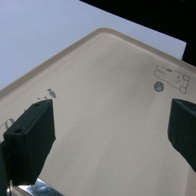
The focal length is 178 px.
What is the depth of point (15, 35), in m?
0.353
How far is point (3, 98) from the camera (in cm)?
23.6
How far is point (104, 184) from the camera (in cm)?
19.0
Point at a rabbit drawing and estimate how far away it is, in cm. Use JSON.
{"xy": [171, 78], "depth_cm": 35.7}
